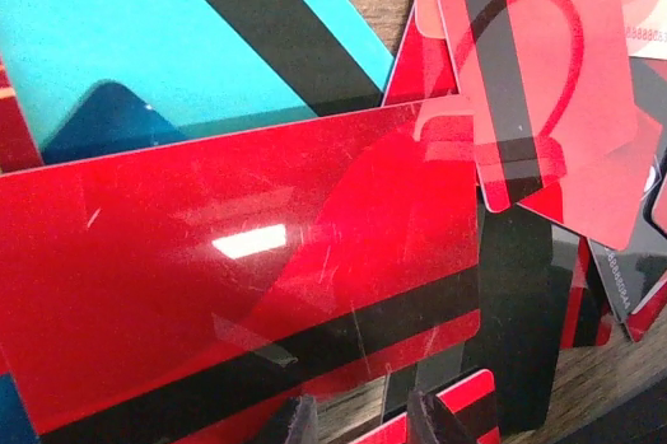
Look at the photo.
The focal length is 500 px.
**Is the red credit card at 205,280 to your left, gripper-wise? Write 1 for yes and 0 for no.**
1

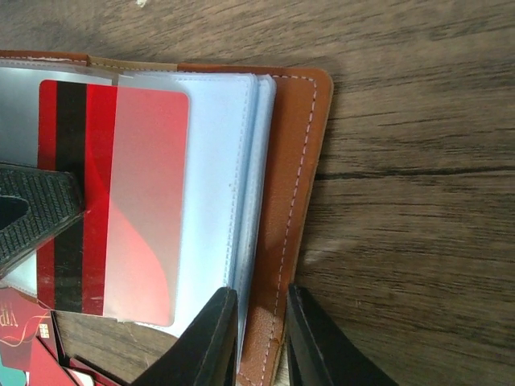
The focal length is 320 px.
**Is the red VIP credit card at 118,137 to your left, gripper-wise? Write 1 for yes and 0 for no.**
1

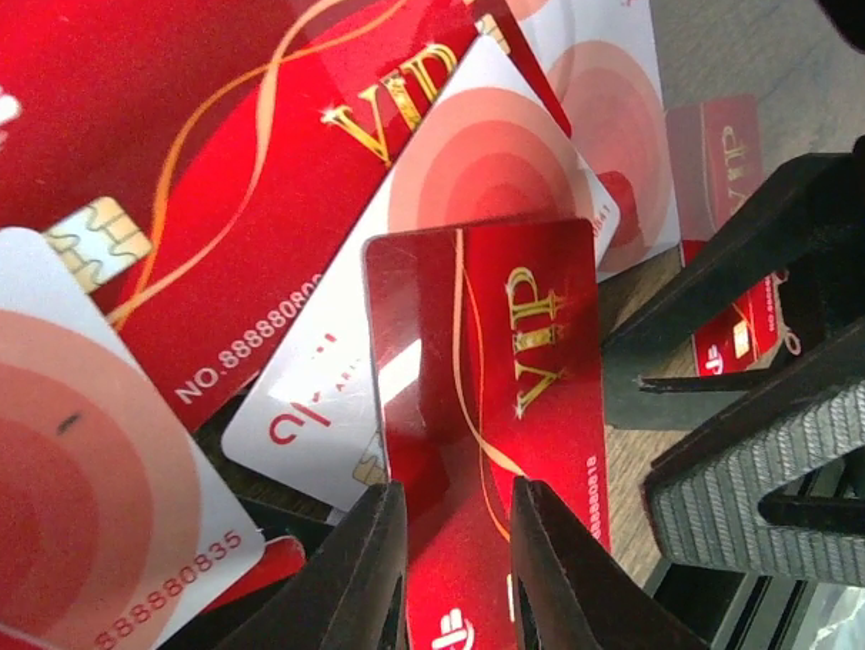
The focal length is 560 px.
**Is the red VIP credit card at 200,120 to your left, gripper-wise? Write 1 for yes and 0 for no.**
1

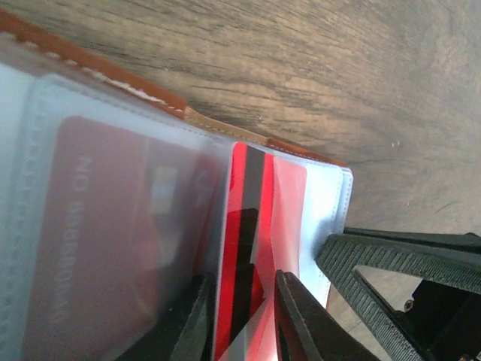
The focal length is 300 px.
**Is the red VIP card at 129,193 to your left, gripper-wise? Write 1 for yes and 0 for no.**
1

